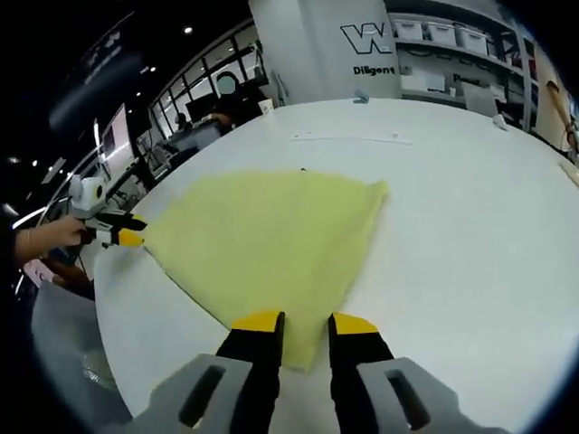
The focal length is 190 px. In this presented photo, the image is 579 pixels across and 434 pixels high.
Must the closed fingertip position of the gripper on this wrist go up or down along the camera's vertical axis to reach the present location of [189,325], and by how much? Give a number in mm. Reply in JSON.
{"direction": "down", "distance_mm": 41}

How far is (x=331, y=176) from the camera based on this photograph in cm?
24.9

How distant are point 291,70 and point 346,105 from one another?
6.519 ft

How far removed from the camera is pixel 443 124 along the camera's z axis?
0.36m

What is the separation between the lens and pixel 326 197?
8.73 inches

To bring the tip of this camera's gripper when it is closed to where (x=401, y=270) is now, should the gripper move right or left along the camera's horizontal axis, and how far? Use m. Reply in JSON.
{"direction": "right", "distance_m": 0.072}

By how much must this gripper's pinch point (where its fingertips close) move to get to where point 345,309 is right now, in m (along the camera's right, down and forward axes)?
(0.023, 0.007, 0.004)

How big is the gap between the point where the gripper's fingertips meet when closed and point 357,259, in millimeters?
52

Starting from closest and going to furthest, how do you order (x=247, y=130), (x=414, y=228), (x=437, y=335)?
1. (x=437, y=335)
2. (x=414, y=228)
3. (x=247, y=130)

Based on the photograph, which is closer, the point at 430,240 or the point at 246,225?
the point at 430,240

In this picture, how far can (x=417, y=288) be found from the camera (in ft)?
0.41

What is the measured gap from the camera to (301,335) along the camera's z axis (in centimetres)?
11.9

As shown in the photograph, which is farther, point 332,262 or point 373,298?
point 332,262

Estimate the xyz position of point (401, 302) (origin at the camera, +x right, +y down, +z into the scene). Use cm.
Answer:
(7.6, 5.7, 12.2)

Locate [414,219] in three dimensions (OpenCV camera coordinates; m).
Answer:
(0.119, -0.008, 0.173)

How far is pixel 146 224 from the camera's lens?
29.2 centimetres

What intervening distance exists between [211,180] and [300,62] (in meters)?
2.45

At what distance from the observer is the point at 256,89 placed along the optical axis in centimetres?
158.8

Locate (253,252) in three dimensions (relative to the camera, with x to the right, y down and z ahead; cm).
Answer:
(-4.7, 2.6, 19.1)

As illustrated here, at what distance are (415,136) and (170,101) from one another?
20.382 ft

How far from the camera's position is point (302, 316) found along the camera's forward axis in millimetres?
129

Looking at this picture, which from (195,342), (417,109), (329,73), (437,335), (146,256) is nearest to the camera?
(437,335)

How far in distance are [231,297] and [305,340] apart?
79mm

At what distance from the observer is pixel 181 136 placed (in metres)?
2.21

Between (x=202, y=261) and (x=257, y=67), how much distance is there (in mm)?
2766

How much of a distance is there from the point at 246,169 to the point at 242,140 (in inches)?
11.01

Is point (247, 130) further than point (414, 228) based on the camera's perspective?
Yes
